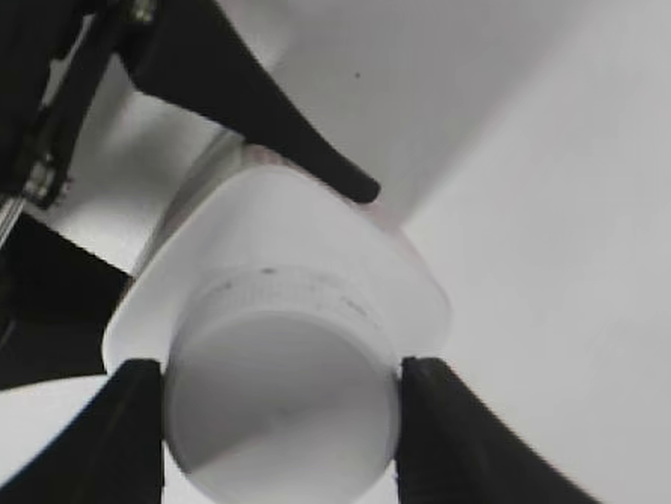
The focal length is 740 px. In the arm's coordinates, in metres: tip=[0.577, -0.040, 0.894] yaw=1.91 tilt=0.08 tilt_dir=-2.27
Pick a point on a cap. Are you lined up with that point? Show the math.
Cap: pixel (279, 430)
Where the gripper would land: (284, 414)
Offset right in the image ≈ -0.001 m
Offset up in the image ≈ 0.003 m
Image right, in the arm's axes = (cos(yaw), sin(yaw)) = (cos(1.91), sin(1.91)) = (-0.333, 0.943)
Image up, in the arm's axes = (-sin(yaw), cos(yaw)) = (-0.943, -0.333)
Move = offset right · image right + offset up · image up = -0.001 · (-0.333, 0.943) + 0.003 · (-0.943, -0.333) = (-0.002, -0.002) m
Target = tip + move = (0.577, -0.040) + (-0.002, -0.002) = (0.575, -0.042) m
Length of the move = √((-0.002)² + (-0.002)²) = 0.003 m
Lined up (within 0.02 m)? 0.003 < 0.02, so yes
